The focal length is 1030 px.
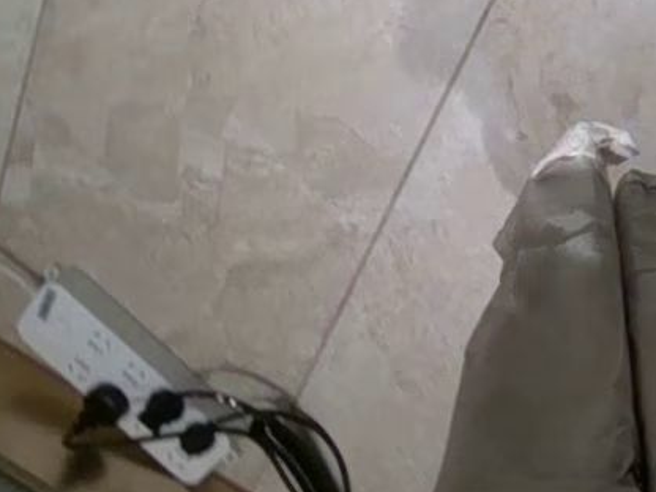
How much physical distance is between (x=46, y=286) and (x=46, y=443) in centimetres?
16.4

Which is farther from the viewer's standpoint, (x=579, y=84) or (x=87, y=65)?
(x=87, y=65)

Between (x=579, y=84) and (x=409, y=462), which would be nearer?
(x=579, y=84)

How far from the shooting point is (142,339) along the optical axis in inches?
43.99

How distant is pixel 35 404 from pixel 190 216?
0.31 metres

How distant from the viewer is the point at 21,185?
1104mm

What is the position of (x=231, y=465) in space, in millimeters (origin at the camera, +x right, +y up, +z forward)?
(-98, -228, 1100)

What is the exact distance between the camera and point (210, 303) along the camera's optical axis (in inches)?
41.19

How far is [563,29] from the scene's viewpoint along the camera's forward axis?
30.81 inches

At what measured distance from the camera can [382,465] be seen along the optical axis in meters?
1.02

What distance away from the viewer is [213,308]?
1.05 m

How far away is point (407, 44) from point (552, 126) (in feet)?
0.46

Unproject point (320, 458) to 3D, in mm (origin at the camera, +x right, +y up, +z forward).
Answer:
(-6, -211, 1042)

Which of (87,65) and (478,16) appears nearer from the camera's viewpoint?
(478,16)

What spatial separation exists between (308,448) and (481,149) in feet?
1.24

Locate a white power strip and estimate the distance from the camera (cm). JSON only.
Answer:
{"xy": [114, 376], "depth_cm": 114.8}

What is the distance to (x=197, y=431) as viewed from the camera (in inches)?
43.68

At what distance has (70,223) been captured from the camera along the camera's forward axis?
1.09 m
